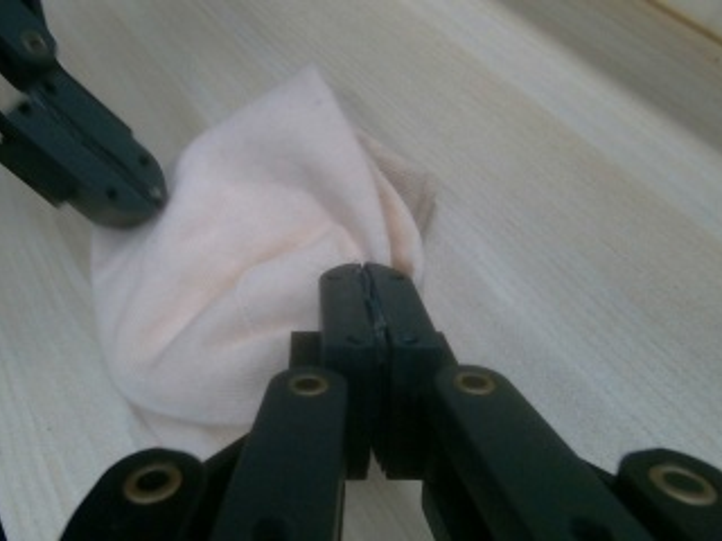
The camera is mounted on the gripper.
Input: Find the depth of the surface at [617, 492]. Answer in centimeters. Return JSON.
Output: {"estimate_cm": 6.0}
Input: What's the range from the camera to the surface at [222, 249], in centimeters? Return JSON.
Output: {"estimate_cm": 11.3}
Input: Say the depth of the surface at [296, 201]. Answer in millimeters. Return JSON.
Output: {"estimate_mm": 116}
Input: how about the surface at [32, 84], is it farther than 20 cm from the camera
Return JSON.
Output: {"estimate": false}
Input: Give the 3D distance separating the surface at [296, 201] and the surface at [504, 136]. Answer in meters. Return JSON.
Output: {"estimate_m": 0.071}
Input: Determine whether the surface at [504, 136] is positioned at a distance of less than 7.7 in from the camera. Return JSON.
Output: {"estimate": true}
